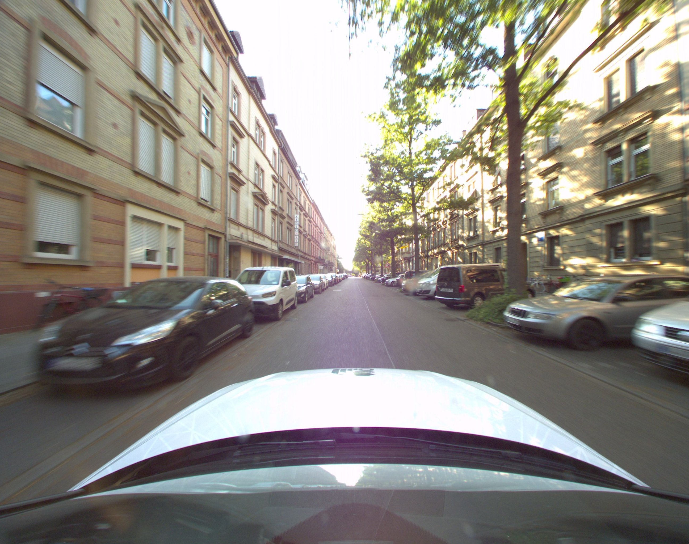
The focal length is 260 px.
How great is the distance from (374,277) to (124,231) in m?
48.1

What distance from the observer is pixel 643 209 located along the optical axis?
417 inches

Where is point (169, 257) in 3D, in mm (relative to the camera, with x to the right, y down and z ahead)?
(-8086, -571, 11588)

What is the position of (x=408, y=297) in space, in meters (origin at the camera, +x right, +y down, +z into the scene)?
(3.85, 1.71, 16.71)

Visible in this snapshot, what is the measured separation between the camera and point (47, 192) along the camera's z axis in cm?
674

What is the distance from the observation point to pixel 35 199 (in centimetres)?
630

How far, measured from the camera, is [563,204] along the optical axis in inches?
581

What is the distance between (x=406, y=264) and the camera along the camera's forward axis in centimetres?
5899

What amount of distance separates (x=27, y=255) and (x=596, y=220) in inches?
825

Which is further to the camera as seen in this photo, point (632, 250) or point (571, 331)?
point (632, 250)

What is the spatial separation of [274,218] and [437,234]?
907 inches

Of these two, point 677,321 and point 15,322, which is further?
point 15,322

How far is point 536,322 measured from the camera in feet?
17.4

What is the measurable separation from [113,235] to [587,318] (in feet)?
42.6

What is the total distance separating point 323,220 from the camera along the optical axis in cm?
6484

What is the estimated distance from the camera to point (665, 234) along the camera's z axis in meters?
9.82

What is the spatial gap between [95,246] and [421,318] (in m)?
10.5

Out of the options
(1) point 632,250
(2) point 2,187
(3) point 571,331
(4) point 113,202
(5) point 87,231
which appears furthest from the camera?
(1) point 632,250

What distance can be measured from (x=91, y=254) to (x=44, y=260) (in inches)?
48.9

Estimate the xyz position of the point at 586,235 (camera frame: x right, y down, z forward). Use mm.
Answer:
(12228, -1793, 13299)

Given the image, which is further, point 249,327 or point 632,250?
point 632,250

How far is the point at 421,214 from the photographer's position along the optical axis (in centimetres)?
2276

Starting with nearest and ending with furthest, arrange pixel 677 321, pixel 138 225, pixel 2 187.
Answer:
1. pixel 677 321
2. pixel 2 187
3. pixel 138 225
